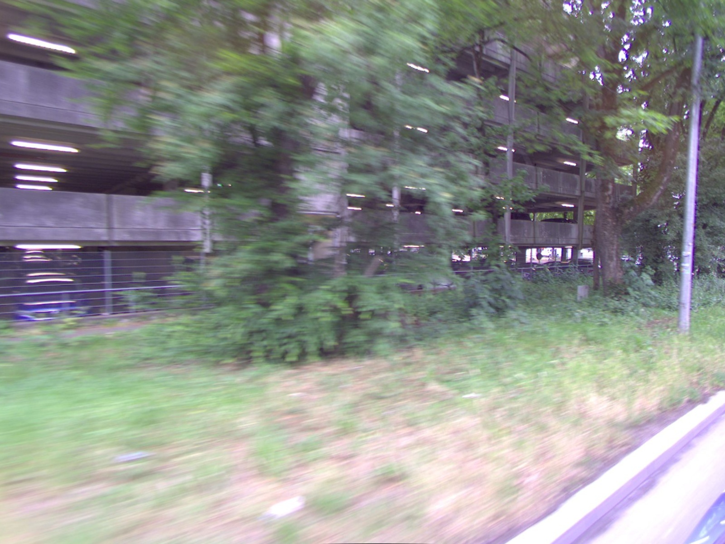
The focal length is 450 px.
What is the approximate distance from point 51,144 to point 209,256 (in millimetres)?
11228

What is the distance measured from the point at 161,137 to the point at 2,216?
8.91 m

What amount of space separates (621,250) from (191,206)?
14116mm

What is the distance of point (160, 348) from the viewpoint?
904cm

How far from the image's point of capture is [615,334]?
731 cm

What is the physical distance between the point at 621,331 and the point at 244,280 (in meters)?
6.40

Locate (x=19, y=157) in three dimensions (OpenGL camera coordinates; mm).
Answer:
(-12575, 4040, -16912)

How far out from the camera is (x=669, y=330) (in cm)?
736

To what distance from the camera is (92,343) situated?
354 inches

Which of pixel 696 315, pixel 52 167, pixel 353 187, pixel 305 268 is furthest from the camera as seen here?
pixel 52 167

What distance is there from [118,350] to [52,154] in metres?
11.7

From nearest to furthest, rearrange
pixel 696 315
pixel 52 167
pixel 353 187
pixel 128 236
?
pixel 353 187
pixel 696 315
pixel 128 236
pixel 52 167

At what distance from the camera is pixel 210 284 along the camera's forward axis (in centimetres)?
581

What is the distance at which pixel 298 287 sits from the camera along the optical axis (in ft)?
21.4

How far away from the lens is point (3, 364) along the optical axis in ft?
23.0

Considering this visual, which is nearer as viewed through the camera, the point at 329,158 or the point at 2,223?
the point at 329,158

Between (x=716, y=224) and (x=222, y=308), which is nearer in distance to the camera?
(x=222, y=308)

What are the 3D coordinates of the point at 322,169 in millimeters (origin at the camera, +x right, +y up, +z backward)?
(-458, 1135, -5166)

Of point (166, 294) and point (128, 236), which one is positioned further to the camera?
point (128, 236)

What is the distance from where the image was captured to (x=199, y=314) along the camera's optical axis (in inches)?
248

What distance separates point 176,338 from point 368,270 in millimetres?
4854

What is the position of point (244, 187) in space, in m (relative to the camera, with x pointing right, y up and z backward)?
(-1.78, 1.22, -6.84)

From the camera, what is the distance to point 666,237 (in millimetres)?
13885
